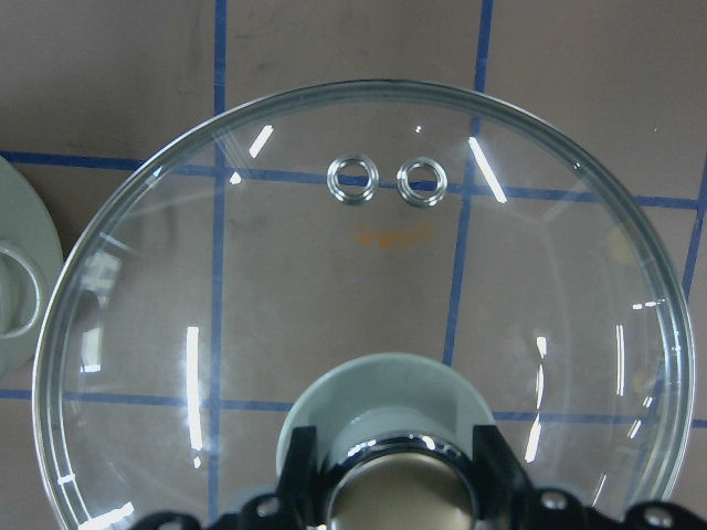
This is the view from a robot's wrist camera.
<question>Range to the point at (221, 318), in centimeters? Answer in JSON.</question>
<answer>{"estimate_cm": 46.2}</answer>
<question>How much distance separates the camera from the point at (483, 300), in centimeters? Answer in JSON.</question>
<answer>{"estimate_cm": 48.3}</answer>
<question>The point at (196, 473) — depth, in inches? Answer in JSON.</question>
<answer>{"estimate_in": 18.8}</answer>
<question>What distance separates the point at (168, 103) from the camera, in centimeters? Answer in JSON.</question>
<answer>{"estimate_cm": 46.6}</answer>
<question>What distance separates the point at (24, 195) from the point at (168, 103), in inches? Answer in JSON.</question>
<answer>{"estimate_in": 5.7}</answer>
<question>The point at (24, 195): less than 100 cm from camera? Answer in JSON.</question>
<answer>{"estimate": true}</answer>
